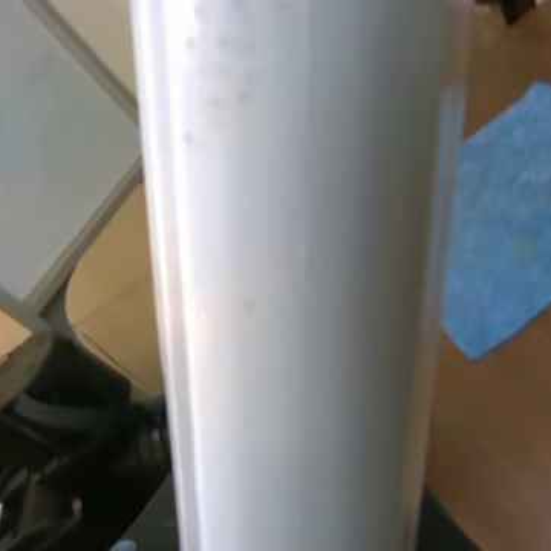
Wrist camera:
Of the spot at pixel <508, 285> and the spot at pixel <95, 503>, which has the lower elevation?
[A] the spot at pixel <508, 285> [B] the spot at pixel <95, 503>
A
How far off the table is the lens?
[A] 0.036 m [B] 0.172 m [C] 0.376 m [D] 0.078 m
C
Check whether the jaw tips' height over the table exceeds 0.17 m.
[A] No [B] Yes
B
